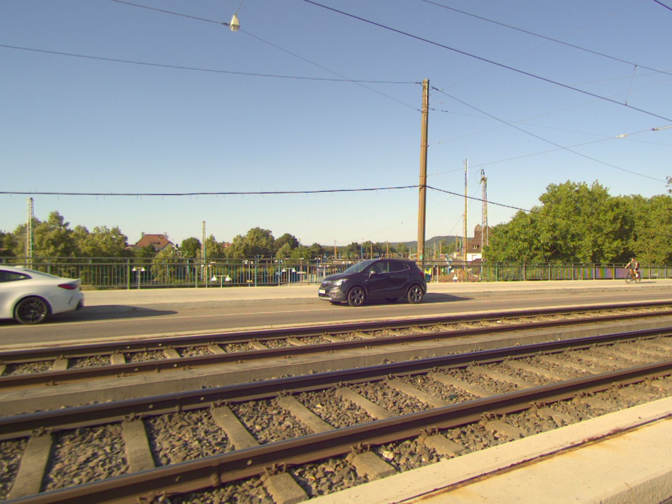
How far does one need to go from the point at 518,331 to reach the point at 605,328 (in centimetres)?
225

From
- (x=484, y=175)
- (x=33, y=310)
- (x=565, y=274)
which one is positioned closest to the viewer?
(x=33, y=310)

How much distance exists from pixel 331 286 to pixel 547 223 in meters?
27.4

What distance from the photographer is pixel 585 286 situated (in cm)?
2510

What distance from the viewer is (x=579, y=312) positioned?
11368 millimetres

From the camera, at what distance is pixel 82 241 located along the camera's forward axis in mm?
82330

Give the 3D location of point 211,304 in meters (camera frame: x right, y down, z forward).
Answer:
(-4.05, 1.67, 15.01)

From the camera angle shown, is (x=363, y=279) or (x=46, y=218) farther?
(x=46, y=218)

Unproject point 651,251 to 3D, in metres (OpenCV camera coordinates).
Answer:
(34.65, -0.09, 47.50)

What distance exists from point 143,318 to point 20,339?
3111 mm

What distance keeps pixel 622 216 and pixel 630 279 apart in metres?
54.3

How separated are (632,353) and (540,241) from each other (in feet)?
108

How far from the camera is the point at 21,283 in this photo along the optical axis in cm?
1126

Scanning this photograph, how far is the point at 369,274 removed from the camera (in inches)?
625

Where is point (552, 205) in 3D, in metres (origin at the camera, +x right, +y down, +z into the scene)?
(38.50, -7.95, 77.65)

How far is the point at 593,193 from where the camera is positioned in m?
75.0

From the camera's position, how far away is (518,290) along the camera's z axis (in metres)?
22.3

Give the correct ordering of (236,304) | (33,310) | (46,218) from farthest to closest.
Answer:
(46,218) > (236,304) > (33,310)

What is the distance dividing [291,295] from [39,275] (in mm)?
7685

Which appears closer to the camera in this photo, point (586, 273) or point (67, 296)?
point (67, 296)

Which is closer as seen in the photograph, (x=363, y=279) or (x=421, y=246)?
(x=363, y=279)

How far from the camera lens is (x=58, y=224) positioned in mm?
73085

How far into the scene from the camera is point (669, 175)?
51.2 m
